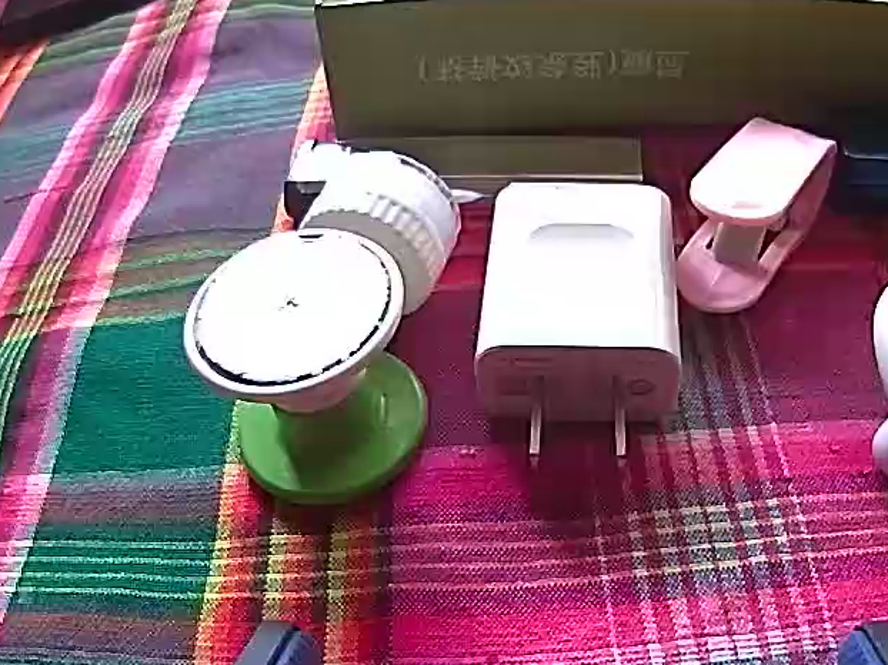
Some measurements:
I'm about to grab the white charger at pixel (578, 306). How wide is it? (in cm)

3.2

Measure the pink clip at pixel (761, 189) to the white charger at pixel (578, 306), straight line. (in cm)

4.2

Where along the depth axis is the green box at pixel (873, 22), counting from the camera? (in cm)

18.0

